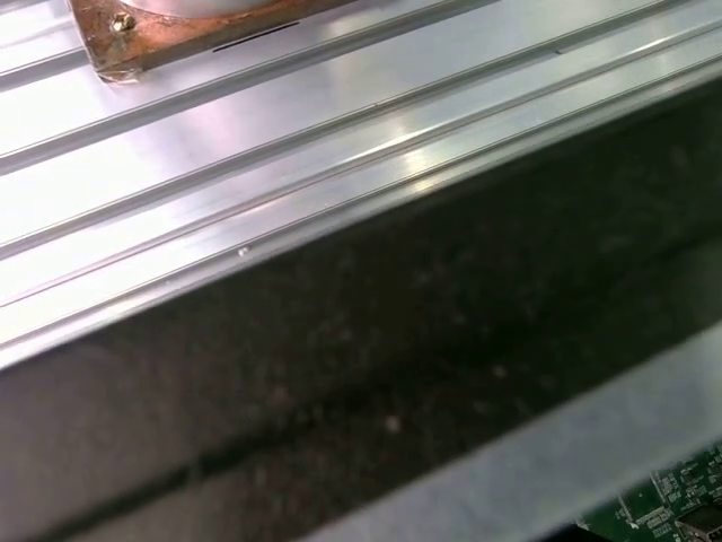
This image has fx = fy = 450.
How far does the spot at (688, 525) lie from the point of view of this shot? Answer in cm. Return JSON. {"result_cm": 16.2}
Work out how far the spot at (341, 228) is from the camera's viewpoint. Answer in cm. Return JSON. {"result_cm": 19.8}
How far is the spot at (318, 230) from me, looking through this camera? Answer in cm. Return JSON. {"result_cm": 20.0}
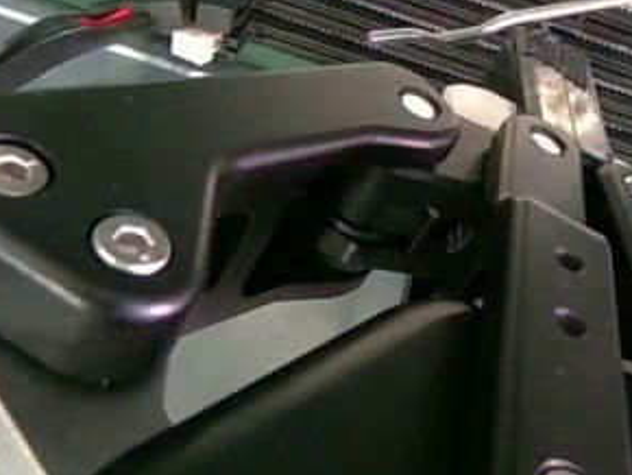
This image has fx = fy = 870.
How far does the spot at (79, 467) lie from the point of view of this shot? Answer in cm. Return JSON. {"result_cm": 7.1}
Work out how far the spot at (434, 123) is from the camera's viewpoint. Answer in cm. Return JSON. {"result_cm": 11.2}
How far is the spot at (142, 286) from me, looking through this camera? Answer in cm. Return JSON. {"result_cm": 7.5}
